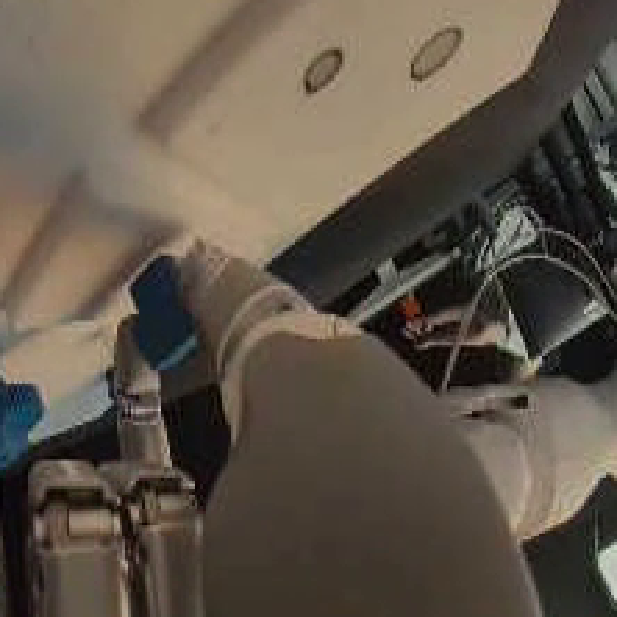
If I'm looking through this camera, how far away is pixel column 371, row 65? A rough figure will do. Tell me briefly.
Answer: 108 millimetres from the camera.
I want to know how far pixel column 204, row 101 is from pixel column 332, row 68. A rough figure will do. Answer in a sentence.
Answer: It's about 38 millimetres.
Pixel column 204, row 101 — depth? A rough figure will do. Answer in a sentence.
Answer: Its depth is about 80 millimetres.
What's the z-distance of pixel column 95, row 179 from the camera? A rough figure will do. Tell me briefly.
Answer: Somewhere near 80 millimetres.
Need depth of pixel column 234, row 145 from the camera. A rough figure will do. Answer in a sentence.
Answer: I'd say 103 millimetres.
What's the camera's distance to pixel column 332, row 68? A rough figure will do. Tell me briefly.
Answer: Approximately 98 millimetres.
Is pixel column 432, row 59 or is pixel column 465, row 254 the farther one from the camera? Answer in a sentence.
Answer: That would be pixel column 465, row 254.
